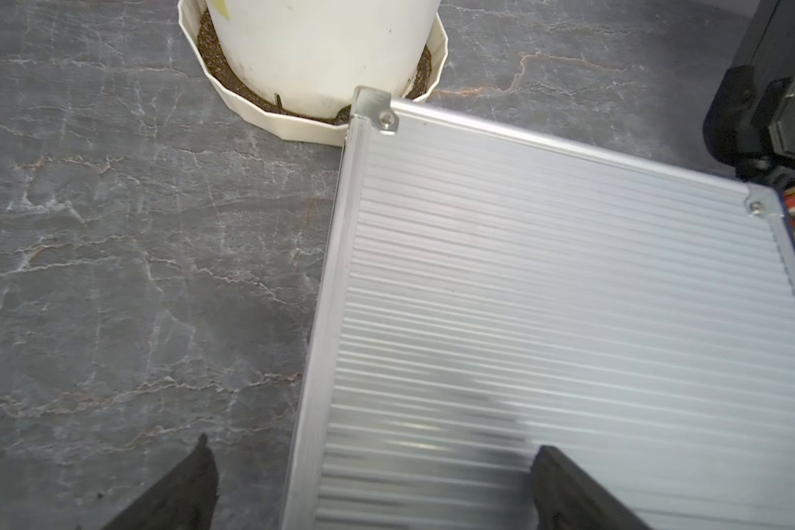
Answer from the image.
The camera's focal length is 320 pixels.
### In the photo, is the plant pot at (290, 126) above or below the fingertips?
above

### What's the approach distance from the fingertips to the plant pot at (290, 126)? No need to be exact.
14 cm

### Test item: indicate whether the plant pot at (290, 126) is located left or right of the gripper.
left

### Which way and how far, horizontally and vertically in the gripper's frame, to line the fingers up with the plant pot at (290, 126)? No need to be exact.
left by 4 cm and up by 8 cm

